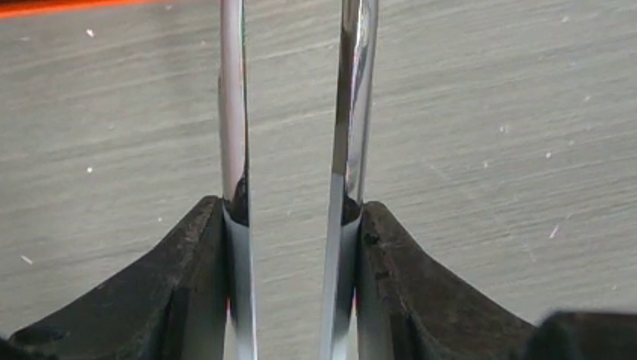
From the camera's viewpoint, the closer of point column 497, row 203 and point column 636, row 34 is point column 636, row 34.
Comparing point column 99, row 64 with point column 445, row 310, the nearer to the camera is point column 445, row 310.
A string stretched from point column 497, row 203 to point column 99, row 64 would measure 22 centimetres.
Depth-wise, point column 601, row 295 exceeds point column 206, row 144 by 11 centimetres.
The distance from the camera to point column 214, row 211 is 13 centimetres.
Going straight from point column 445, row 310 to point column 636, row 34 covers 29 centimetres.
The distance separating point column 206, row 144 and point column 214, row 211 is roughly 20 centimetres.
